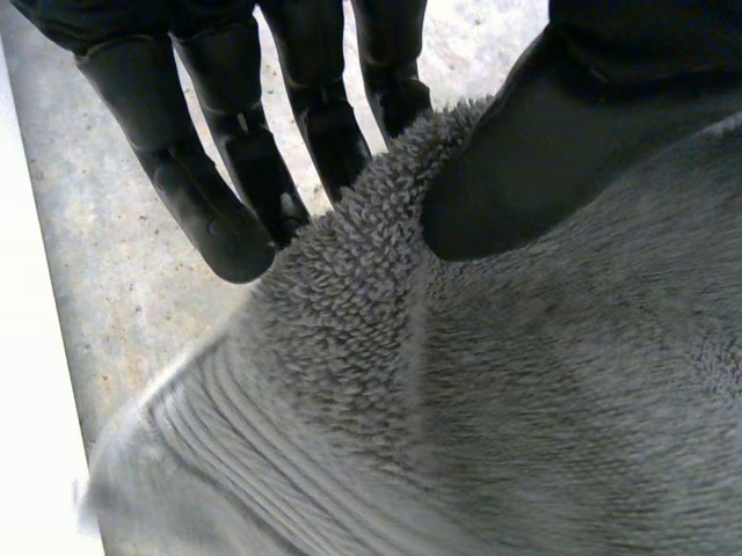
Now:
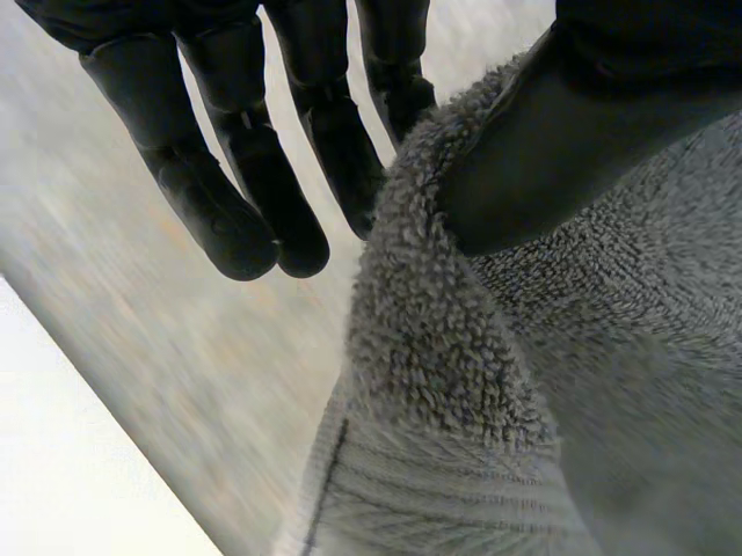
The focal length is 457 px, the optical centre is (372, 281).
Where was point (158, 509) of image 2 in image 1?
out of view
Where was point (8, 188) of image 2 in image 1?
[102, 254]
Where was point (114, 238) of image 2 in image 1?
[180, 325]
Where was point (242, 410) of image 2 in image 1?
out of view
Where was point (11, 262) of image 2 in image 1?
[73, 328]
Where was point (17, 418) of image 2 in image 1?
out of view
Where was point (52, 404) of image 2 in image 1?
[42, 504]
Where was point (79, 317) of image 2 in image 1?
[113, 404]
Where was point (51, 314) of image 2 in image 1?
[88, 393]
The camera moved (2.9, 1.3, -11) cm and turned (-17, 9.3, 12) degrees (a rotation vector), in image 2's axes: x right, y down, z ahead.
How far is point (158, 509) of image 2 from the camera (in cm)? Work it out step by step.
Same point in image 1: out of view, so can't triangulate
Depth ~ 61.5 cm
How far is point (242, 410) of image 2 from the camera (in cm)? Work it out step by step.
Same point in image 1: out of view, so can't triangulate
Depth ~ 65.5 cm
